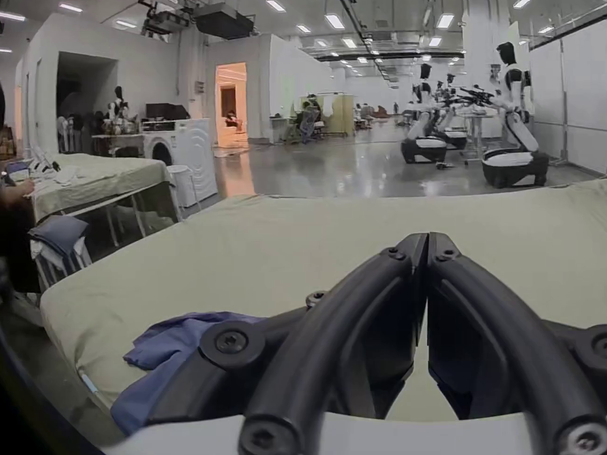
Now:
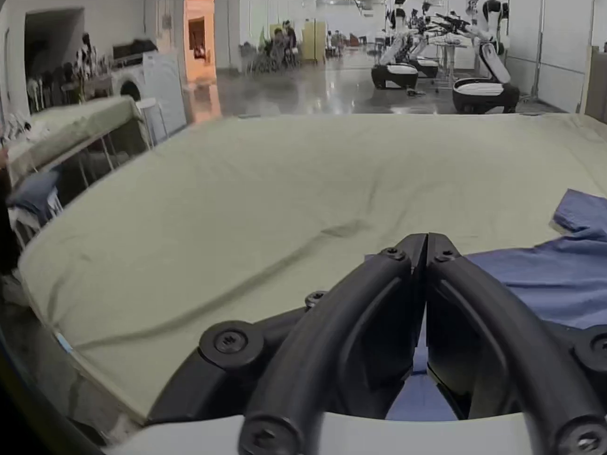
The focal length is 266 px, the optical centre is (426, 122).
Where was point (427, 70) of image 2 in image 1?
[456, 141]
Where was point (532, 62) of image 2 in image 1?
[559, 125]
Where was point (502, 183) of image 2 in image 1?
[531, 267]
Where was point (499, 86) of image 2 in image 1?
[528, 155]
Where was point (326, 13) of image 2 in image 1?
[354, 86]
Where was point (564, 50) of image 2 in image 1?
[588, 111]
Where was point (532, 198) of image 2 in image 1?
[561, 281]
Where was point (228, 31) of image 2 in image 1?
[259, 102]
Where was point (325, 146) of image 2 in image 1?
[356, 232]
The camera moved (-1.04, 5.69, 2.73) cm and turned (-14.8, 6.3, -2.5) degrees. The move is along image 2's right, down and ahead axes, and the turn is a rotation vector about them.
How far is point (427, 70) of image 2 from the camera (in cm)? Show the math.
In image 1: (456, 141)
Lens distortion: small
Without the rotation = (456, 141) rotated by (14.8, -6.3, 2.5) degrees = (427, 72)
Disparity in y = 72 − 70 = 2 px, too small to triangulate
Depth ≈ 523.4 cm
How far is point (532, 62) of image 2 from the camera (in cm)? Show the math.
In image 1: (559, 125)
Lens distortion: too large to triangulate
Depth ≈ 369.6 cm
